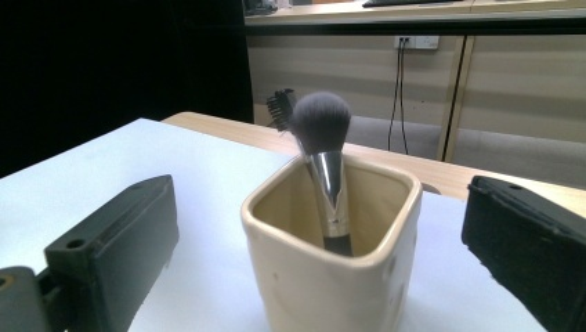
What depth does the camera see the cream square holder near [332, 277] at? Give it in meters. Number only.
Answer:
0.13
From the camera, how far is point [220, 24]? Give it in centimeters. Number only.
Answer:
128
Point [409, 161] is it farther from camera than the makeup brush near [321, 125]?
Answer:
Yes
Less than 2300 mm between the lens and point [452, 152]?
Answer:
Yes
